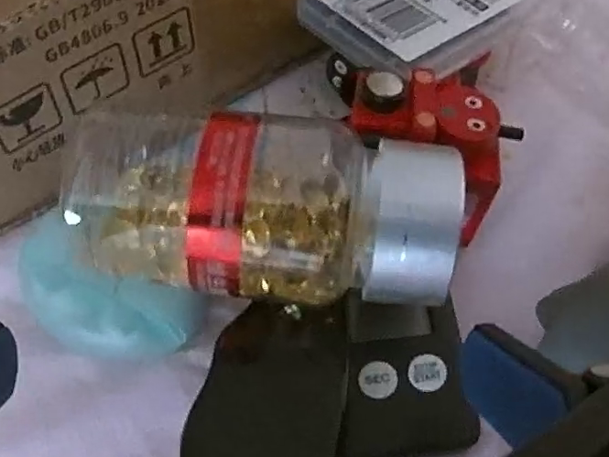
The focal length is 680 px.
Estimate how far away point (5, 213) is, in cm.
21.0
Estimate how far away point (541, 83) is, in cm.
24.5
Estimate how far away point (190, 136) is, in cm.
15.3
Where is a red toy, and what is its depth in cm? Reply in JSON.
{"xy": [449, 112], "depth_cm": 17.9}
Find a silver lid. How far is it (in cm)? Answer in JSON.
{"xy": [418, 186], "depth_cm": 14.7}
